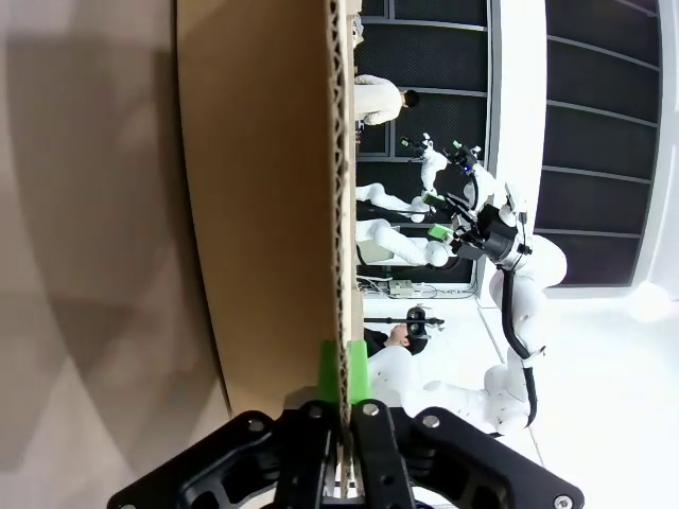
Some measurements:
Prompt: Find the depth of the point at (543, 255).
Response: It's 0.71 metres away.

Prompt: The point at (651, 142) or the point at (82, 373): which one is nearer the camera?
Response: Closer: the point at (82, 373)

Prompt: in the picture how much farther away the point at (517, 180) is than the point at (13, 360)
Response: About 4.12 metres further away.

